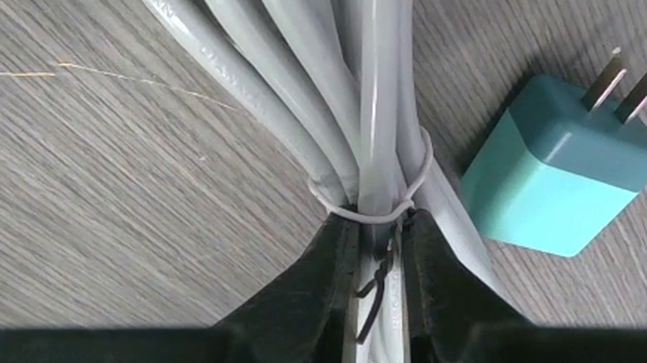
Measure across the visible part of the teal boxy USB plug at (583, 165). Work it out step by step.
Actual span ≈ 4.4 cm
Edges: (508, 108), (629, 200)
Apparent span = √((629 − 508)² + (200 − 108)²) = 152 px
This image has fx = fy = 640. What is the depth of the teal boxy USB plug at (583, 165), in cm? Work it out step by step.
Distance from the camera = focal length × actual span ÷ apparent span = 640 × 4.4 ÷ 152 = 18.5 cm
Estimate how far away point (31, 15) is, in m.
0.15
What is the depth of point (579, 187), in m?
0.18
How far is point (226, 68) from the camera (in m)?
0.12
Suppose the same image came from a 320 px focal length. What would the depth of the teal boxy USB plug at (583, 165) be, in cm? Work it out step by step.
Distance from the camera = focal length × actual span ÷ apparent span = 320 × 4.4 ÷ 152 = 9.3 cm
